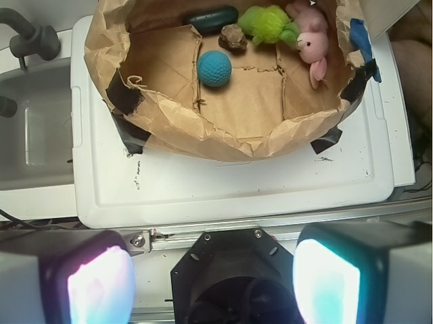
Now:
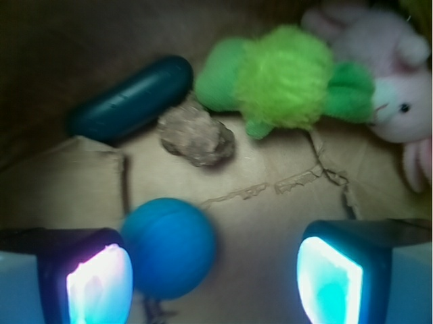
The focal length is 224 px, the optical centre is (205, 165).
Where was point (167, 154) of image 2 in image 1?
[219, 46]
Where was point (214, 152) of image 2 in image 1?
[239, 42]
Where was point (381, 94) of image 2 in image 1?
[301, 36]
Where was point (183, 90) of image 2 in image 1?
[233, 21]
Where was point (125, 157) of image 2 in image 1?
[201, 42]
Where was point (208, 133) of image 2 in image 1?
[239, 34]
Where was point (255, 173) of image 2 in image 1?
[251, 62]
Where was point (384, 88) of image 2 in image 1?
[302, 34]
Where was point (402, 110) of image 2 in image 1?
[308, 44]
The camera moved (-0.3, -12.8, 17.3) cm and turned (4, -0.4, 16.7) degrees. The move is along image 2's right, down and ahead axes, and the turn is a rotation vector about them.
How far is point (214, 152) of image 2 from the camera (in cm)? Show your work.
Match in image 1: (239, 42)
Lens distortion: small
Without the rotation = (239, 42) rotated by (-4, 0.4, -16.7) degrees = (206, 57)
Shift in y = 57 − 152 = -95 px
Pixels from centre = 57 − 165 = -108 px
Depth = (focal length × move down − pixels from centre × move ahead) ÷ shift = (224 × (-12.8) − (-108) × 17.3) ÷ (-95) = (-2867.2 − (-1868.4)) ÷ (-95) = -998.8 ÷ (-95) = 10.5 cm
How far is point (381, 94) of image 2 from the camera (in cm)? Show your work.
Match in image 1: (301, 36)
Lens distortion: too large to triangulate
Depth by eye ≈ 8.4 cm
